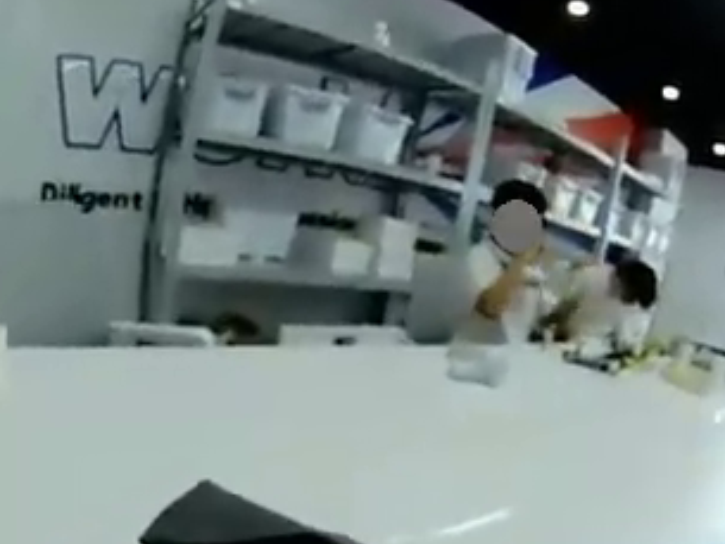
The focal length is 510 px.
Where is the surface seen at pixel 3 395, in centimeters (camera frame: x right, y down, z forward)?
(-51.8, 15.9, 57.8)

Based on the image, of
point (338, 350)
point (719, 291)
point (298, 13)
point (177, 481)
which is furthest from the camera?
point (719, 291)

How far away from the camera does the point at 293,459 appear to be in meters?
0.604

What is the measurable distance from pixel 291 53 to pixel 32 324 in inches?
80.69

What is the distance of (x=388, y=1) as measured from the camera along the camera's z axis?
289.0 centimetres

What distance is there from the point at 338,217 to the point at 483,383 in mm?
2056

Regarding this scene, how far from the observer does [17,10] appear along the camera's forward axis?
1.746 metres

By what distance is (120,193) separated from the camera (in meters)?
2.267

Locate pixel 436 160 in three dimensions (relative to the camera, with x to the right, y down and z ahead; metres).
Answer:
(0.401, -0.620, 2.719)

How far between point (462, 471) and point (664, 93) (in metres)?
5.018

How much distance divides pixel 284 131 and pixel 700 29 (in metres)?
3.205

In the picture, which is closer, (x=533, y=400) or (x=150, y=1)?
(x=533, y=400)

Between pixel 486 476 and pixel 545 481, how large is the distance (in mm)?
99

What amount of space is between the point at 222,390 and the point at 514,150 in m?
3.401

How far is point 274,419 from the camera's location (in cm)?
71.0

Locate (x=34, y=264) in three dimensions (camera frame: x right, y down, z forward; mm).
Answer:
(-721, -39, 948)

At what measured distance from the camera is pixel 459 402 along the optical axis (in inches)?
36.22

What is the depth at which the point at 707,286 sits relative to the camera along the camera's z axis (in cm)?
437.9

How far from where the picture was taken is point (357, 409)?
0.804m

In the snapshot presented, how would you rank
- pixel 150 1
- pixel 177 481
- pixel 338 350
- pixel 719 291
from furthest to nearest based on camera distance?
pixel 719 291, pixel 150 1, pixel 338 350, pixel 177 481

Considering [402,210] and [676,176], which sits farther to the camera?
[676,176]

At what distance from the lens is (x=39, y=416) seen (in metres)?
0.552

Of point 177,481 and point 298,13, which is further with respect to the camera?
point 298,13
